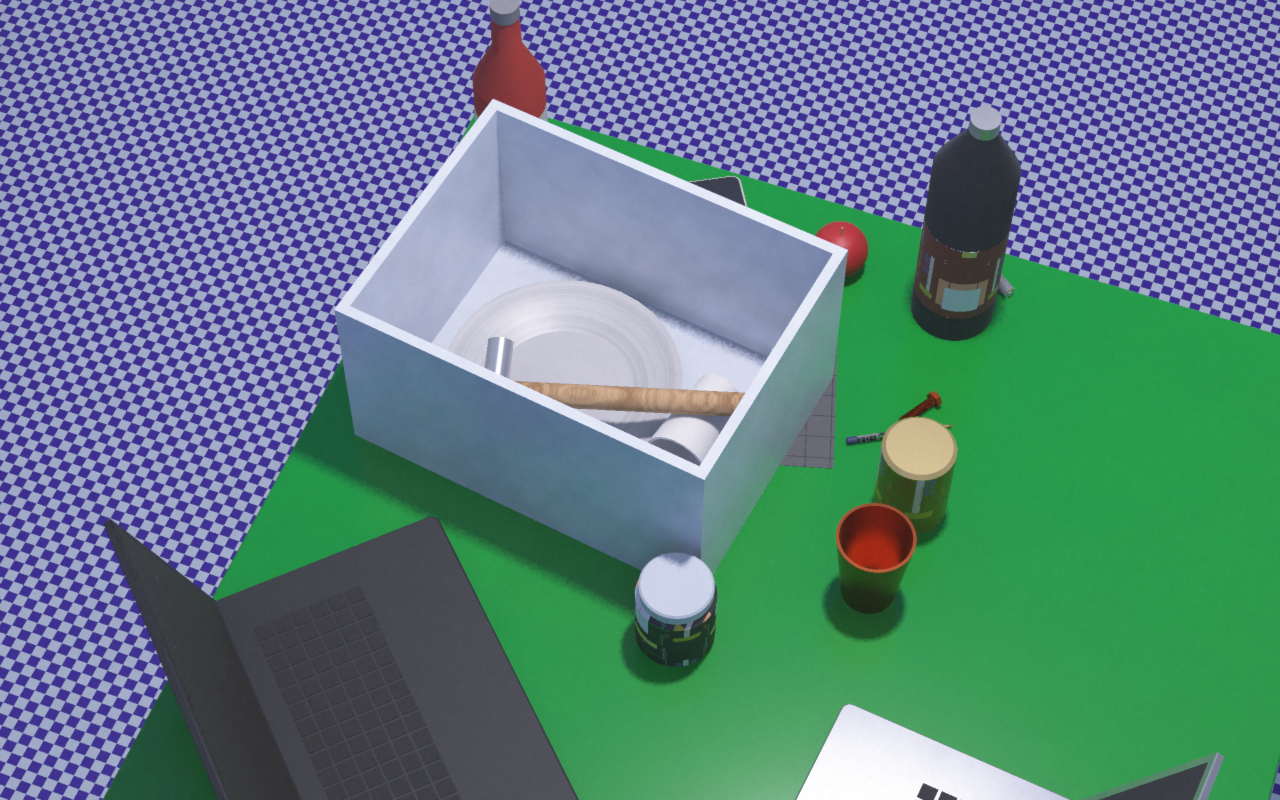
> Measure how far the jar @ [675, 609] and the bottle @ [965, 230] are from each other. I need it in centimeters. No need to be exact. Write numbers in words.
forty-nine centimetres
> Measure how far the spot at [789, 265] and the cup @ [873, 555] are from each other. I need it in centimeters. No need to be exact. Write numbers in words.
thirty centimetres
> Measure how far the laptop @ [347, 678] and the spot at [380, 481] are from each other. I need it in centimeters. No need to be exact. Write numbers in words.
twenty-three centimetres
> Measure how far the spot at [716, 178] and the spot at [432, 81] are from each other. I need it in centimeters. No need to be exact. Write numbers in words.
one hundred thirty-two centimetres
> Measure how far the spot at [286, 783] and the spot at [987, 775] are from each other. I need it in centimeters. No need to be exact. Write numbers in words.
sixty-six centimetres
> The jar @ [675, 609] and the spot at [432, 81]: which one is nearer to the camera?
the jar @ [675, 609]
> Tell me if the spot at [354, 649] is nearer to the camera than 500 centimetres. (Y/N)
Y
